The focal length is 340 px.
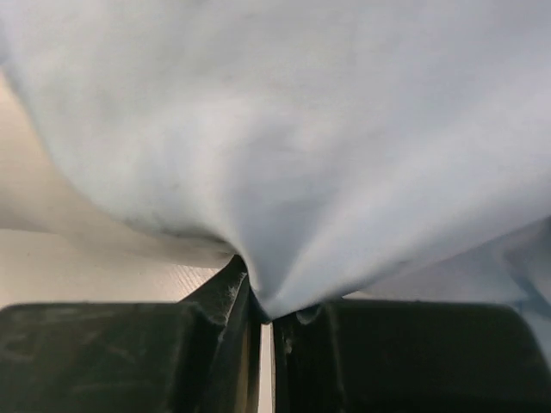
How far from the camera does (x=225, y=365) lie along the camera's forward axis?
0.055 meters

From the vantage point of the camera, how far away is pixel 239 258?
11.4 centimetres

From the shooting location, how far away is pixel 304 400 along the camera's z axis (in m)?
0.047

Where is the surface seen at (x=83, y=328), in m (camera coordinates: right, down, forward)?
(-0.018, 0.012, 0.031)

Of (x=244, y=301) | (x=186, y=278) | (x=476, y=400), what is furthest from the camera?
(x=186, y=278)

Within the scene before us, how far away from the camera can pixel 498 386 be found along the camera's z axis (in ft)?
0.093

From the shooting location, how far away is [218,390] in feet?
0.168

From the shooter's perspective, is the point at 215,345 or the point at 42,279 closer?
the point at 215,345

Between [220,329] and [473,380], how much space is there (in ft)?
0.089

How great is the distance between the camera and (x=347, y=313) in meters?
0.033

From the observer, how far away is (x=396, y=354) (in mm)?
30

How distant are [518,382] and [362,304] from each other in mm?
14

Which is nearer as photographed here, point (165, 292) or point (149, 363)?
point (149, 363)

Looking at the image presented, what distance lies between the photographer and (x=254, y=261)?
0.361 ft

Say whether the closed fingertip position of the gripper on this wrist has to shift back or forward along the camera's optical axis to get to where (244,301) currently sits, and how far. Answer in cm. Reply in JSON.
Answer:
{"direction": "back", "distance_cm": 6.8}

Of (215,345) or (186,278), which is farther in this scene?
(186,278)

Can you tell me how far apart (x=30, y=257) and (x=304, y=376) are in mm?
510

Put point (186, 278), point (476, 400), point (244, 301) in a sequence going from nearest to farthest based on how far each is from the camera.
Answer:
point (476, 400) < point (244, 301) < point (186, 278)

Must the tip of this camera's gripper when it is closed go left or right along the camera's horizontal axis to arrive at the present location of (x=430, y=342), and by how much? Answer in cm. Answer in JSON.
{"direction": "right", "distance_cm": 1.7}

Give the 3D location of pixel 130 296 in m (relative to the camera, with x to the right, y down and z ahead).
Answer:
(-0.170, 0.110, 0.400)

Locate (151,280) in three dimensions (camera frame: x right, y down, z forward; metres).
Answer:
(-0.144, 0.090, 0.399)

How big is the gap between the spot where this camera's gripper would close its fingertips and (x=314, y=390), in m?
0.112

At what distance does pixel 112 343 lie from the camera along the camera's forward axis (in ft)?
0.100

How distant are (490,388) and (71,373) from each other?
0.118 feet

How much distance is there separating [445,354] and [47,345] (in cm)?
3.6

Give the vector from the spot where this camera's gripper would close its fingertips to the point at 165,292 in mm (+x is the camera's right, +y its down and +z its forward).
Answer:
(-123, 84, 243)
